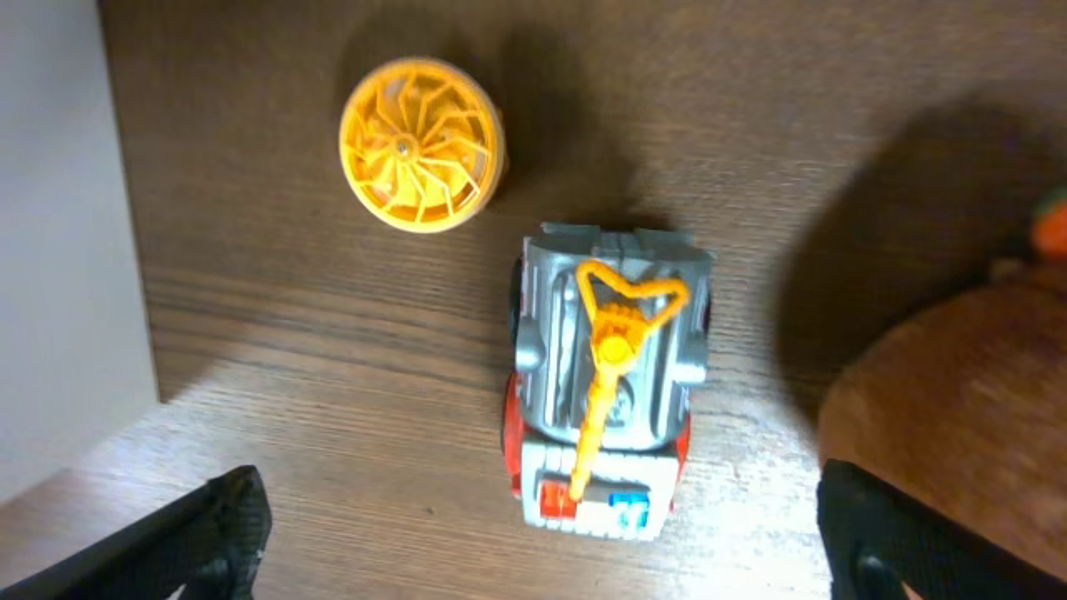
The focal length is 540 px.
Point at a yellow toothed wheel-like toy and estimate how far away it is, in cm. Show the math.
Location: (420, 119)
Edge pixels: (422, 59), (422, 232)
Span in the image = 232 − 59 = 173 px
Actual span ≈ 5.2 cm
Depth = focal length × actual span ÷ span in the image = 540 × 5.2 ÷ 173 = 16.2 cm
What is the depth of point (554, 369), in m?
0.14
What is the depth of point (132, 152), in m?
0.20
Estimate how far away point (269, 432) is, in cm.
23.2
